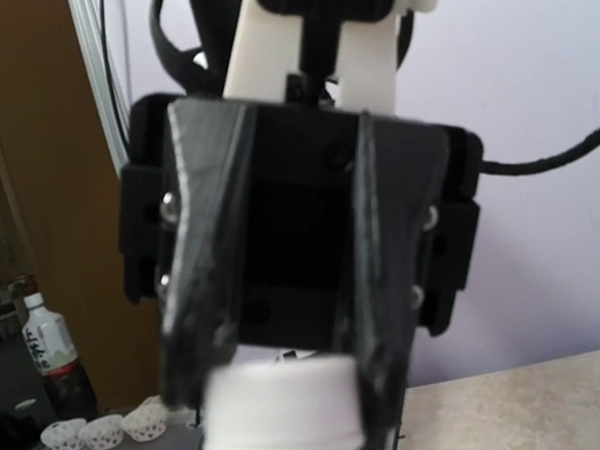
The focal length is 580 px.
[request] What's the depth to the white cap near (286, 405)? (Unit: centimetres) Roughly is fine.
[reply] 8 cm
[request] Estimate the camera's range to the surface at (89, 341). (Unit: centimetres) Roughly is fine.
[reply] 165 cm
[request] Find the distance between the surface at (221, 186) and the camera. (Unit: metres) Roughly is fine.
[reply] 0.11 m
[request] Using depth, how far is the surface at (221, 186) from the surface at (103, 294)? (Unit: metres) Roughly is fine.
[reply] 1.59 m
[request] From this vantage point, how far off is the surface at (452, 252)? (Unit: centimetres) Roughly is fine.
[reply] 17 cm
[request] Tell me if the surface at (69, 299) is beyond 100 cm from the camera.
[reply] yes
